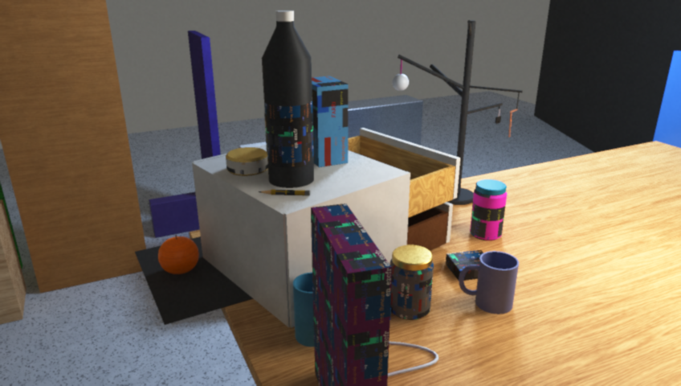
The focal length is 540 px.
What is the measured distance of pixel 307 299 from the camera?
2.949 feet

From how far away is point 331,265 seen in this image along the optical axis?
26.39 inches

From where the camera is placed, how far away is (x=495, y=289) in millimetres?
1004

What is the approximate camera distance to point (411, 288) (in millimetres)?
973

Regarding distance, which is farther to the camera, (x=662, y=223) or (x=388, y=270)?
(x=662, y=223)

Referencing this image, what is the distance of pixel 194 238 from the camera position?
1.31 metres

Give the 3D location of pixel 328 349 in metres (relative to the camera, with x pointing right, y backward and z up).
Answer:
(-0.017, -0.748, -0.218)

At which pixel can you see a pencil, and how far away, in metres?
(287, 192), 0.965 metres

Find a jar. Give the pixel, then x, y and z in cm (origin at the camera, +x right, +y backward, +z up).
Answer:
(488, 210), at (34.9, -126.1, -4.1)

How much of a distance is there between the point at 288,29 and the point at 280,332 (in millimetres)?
537

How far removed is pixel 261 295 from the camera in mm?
1038

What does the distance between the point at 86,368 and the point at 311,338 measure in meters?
1.70

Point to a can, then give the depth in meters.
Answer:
[246,161], 1.046 meters

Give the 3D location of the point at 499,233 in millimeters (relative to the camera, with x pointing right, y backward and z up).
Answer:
(383, -1292, -98)

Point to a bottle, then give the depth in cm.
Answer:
[288,106], 94.2 cm

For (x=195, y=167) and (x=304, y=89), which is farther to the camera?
(x=195, y=167)

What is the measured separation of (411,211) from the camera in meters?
1.14

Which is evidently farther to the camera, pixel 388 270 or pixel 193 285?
pixel 193 285

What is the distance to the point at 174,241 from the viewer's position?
113.1 cm

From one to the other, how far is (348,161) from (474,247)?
379mm

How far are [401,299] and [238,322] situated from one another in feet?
1.01
